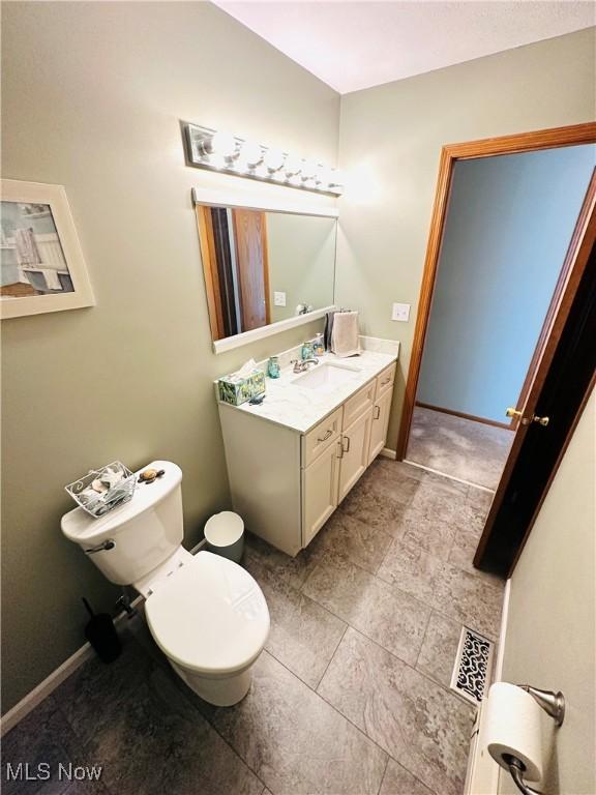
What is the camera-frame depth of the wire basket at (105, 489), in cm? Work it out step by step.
Opposite edges: (76, 505), (131, 471)
True span across the line of sight ≈ 23.7 cm
Apparent span = √((131 − 76)² + (505 − 471)²) = 65 px
Focal length ≈ 310 px
Distance = focal length × true span / apparent span = 310 × 23.7 / 65 = 113.0 cm
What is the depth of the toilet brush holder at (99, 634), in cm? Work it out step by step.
Opposite edges: (85, 597), (108, 663)
True span across the line of sight ≈ 28.7 cm
Apparent span = √((108 − 85)² + (663 − 597)²) = 70 px
Distance = focal length × true span / apparent span = 310 × 28.7 / 70 = 127.1 cm
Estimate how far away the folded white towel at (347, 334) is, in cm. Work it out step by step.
Opposite edges: (343, 311), (345, 357)
True span across the line of sight ≈ 32.7 cm
Apparent span = √((345 − 343)² + (357 − 311)²) = 46 px
Distance = focal length × true span / apparent span = 310 × 32.7 / 46 = 220.4 cm
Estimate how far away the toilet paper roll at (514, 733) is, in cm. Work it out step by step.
Opposite edges: (522, 688), (522, 782)
True span across the line of sight ≈ 18.4 cm
Apparent span = 782 − 688 = 94 px
Distance = focal length × true span / apparent span = 310 × 18.4 / 94 = 60.7 cm
